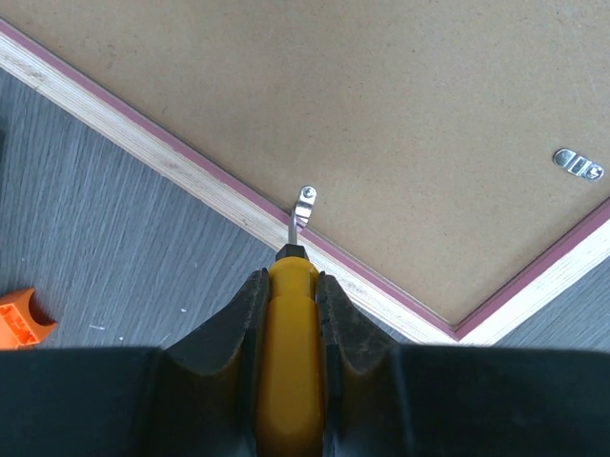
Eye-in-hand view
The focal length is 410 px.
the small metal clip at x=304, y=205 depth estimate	8.2 inches
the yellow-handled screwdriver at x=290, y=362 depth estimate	3.6 inches
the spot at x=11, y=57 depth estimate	7.1 inches
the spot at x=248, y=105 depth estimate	7.7 inches
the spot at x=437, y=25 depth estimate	6.5 inches
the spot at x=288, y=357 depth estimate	3.6 inches
